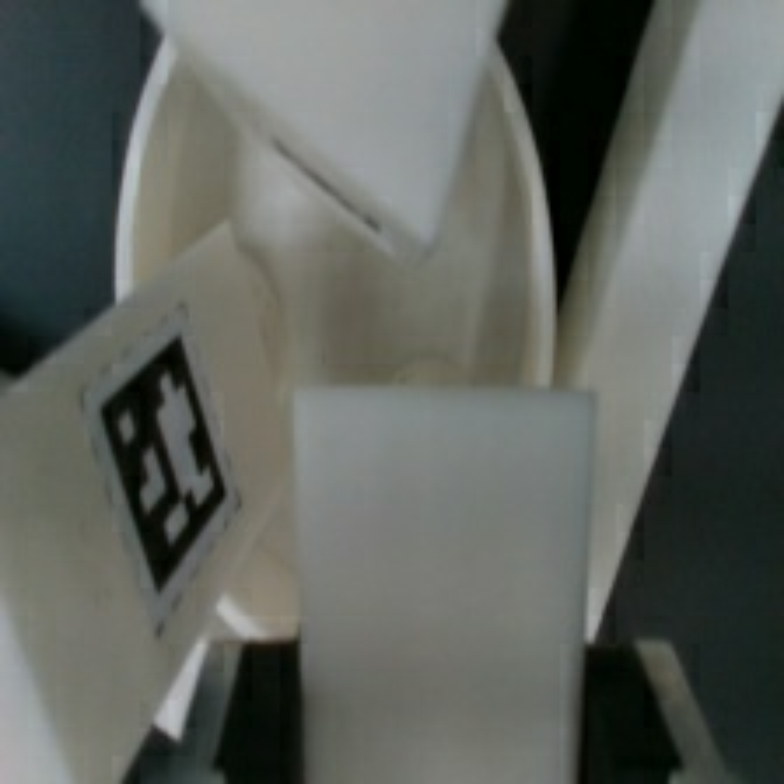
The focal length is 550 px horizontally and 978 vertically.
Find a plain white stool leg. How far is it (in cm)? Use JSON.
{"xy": [439, 561], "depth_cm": 7.4}
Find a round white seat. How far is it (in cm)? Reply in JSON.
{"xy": [330, 295], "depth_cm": 14.4}
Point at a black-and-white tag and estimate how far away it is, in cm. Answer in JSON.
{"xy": [159, 449], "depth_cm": 9.8}
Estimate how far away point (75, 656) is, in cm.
7.9
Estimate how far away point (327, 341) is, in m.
0.146
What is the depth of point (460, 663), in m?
0.075
